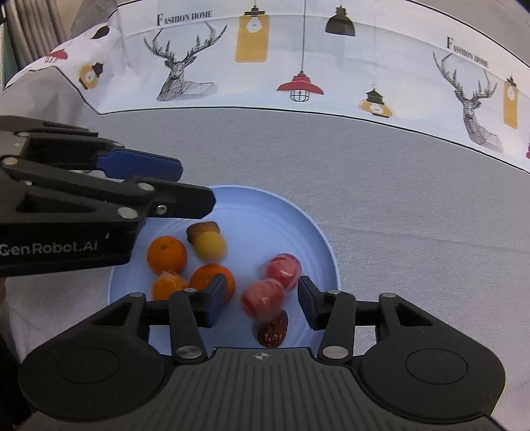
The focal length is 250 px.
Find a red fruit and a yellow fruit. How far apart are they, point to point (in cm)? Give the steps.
Red fruit: at (284, 267), depth ~ 19.9 cm
Yellow fruit: at (210, 246), depth ~ 21.5 cm
Gap across the image ~ 6.5 cm
Depth gap = 21.5 - 19.9 = 1.6 cm
Total distance = sqrt(gap across the image**2 + depth gap**2) = sqrt(6.5**2 + 1.6**2) = 6.7 cm
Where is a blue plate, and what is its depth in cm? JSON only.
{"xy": [260, 225], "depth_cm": 24.4}
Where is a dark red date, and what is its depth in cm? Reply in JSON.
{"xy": [271, 334], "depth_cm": 17.3}
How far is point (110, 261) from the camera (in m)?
0.07
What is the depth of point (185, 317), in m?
0.08
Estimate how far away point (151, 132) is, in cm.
35.5
